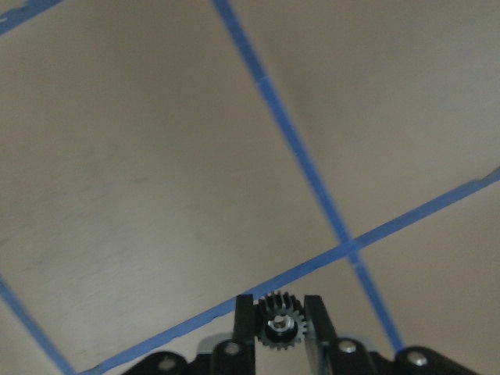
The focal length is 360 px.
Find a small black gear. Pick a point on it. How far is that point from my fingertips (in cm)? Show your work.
Where the fingertips would meet: at (278, 319), depth ≈ 16.0 cm
Small black gear: at (280, 320), depth ≈ 16.4 cm
Forward = object depth - fingertip depth = 16.4 - 16.0 = 0.4 cm
Right of the fingertips ≈ 0.1 cm
Down from the fingertips ≈ 0.2 cm
Straight-line distance = sqrt(forward^2 + right^2 + down^2) = sqrt(0.4^2 + 0.1^2 + 0.2^2) = 0.5 cm
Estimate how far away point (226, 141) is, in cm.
24.6
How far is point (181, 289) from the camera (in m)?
0.27
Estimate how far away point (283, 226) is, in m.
0.26
